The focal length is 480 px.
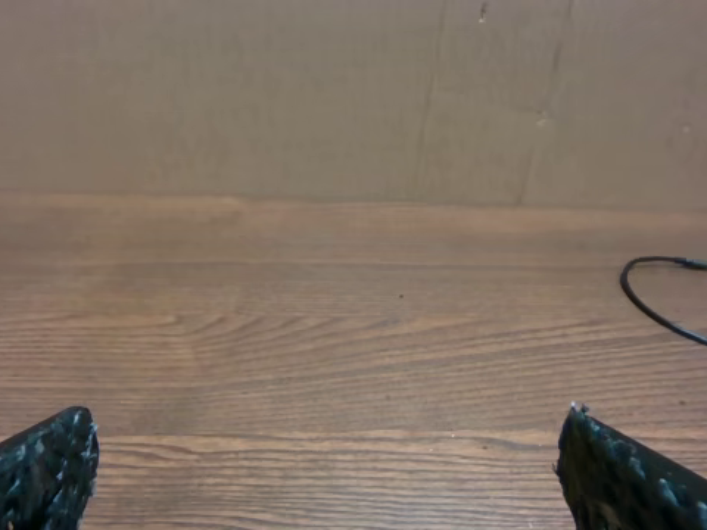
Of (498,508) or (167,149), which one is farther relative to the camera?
(167,149)

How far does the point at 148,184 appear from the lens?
0.591 m

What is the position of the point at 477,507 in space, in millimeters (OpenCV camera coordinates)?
(69, 135, 266)

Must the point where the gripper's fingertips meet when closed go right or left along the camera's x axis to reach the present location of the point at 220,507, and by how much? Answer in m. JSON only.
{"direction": "left", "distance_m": 0.067}

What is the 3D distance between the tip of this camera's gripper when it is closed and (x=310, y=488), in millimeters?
196

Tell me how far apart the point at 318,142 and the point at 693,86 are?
465 millimetres

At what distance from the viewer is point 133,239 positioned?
494mm

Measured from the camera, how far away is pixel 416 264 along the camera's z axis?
493mm

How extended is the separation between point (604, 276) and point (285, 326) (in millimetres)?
337

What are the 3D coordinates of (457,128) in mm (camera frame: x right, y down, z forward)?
(127, -168, 595)

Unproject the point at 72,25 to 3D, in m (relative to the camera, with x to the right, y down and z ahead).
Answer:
(-0.302, -0.258, 0.500)

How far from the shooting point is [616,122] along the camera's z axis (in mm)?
612

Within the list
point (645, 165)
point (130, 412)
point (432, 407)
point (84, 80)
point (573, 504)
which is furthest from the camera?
point (645, 165)

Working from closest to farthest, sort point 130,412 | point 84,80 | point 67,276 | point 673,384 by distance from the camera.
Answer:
1. point 130,412
2. point 673,384
3. point 67,276
4. point 84,80

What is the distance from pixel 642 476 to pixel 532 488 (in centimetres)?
23.7

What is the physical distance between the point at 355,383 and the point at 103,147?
439mm

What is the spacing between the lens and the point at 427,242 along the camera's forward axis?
53.8 cm

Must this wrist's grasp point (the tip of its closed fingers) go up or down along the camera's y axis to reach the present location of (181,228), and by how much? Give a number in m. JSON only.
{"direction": "up", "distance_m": 0.074}

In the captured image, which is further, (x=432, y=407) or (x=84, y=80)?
(x=84, y=80)

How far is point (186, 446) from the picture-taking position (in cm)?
28.3

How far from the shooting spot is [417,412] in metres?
0.322

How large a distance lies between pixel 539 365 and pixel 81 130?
0.553 m

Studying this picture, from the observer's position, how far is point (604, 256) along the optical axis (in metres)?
0.541

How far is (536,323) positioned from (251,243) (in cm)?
29.0

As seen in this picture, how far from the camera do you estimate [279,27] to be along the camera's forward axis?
0.522 meters

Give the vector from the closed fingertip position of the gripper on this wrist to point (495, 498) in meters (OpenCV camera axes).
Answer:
(0.085, 0.098, 0.177)

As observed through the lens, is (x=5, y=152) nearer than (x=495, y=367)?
No
